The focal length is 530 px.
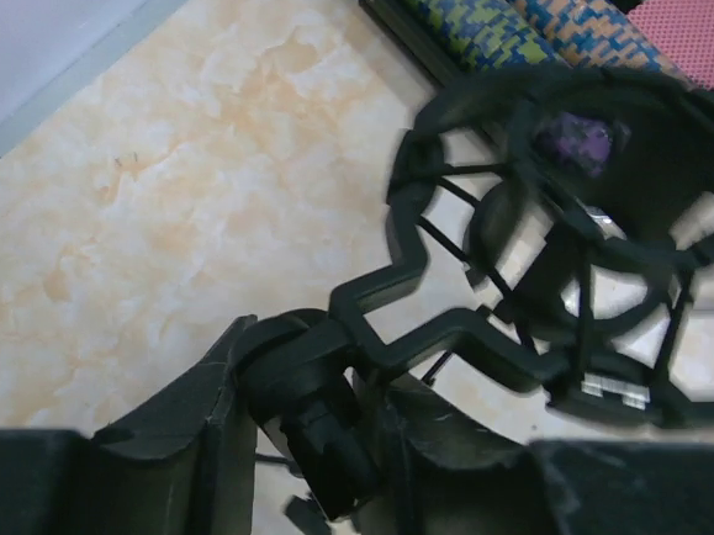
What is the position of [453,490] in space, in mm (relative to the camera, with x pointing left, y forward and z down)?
(-8, 45, 18)

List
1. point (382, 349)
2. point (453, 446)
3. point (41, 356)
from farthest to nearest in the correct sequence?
point (41, 356), point (382, 349), point (453, 446)

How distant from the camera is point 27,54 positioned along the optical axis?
315mm

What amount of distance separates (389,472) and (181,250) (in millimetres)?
254

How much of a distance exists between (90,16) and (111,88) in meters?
0.053

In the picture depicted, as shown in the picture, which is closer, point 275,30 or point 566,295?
point 566,295

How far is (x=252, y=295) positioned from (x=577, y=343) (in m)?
0.214

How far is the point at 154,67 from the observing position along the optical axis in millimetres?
330

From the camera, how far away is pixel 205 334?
29.3 cm

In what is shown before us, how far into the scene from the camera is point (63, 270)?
29.7 centimetres

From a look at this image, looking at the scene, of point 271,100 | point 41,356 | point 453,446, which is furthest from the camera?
point 271,100

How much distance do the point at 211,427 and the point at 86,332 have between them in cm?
25.2

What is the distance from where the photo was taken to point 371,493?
91 mm

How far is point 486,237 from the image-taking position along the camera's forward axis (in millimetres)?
123

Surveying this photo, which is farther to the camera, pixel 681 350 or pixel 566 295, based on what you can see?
pixel 681 350

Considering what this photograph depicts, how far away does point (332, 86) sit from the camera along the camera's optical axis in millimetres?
331

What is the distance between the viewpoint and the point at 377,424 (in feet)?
0.293

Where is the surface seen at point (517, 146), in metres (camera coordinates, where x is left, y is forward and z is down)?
(-0.033, 0.113, -0.025)

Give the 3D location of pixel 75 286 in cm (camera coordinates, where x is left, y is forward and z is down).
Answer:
(16.4, 29.6, 1.1)

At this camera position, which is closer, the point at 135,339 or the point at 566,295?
the point at 566,295

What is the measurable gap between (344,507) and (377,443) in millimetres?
18

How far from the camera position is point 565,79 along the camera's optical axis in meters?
0.121

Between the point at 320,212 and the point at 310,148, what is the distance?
0.041m
